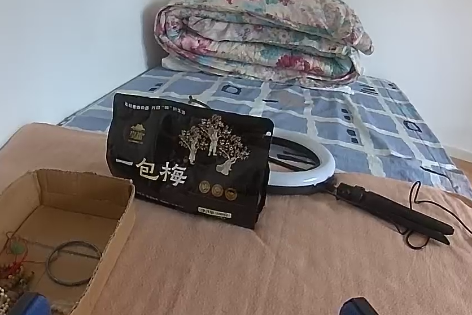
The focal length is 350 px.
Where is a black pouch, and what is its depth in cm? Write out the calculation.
Location: (189, 159)
Opposite edges: (178, 209), (197, 106)
Size in pixels = √((197 − 178)² + (209 − 106)²) = 105 px
Actual size ≈ 14.5 cm
Depth = focal length × actual size / size in pixels = 350 × 14.5 / 105 = 48.3 cm
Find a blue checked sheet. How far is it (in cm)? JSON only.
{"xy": [365, 123], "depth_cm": 85.6}
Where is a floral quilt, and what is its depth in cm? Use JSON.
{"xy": [265, 34], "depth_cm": 104.9}
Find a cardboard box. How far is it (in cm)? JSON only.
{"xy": [46, 207], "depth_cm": 48.5}
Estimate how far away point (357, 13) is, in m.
1.28
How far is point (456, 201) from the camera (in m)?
0.53
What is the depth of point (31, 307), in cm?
8.9
